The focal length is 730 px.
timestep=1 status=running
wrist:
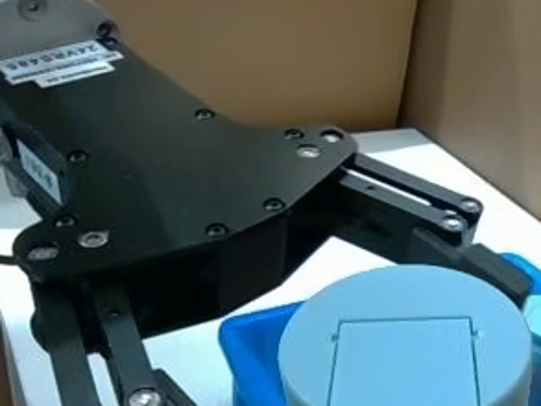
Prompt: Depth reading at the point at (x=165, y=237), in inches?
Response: 6.4

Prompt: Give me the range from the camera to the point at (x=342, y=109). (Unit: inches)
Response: 34.5

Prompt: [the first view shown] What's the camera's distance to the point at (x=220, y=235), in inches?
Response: 6.5

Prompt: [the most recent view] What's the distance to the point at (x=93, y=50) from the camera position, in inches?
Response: 8.9

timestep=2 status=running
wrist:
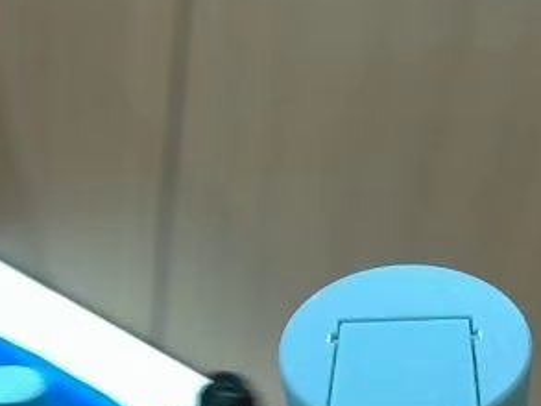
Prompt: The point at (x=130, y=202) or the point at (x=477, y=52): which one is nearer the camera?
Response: point at (x=477, y=52)

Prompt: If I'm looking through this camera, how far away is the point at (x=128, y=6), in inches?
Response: 27.6

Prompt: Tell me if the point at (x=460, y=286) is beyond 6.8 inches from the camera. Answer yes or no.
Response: No.

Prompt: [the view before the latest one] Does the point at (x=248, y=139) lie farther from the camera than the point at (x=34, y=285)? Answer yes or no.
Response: Yes.

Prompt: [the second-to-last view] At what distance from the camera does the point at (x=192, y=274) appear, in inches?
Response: 6.5

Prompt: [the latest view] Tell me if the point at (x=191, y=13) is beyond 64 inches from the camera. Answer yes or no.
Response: No.

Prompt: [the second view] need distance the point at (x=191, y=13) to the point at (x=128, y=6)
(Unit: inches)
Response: 3.0

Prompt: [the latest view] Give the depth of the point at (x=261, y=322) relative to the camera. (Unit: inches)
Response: 26.5

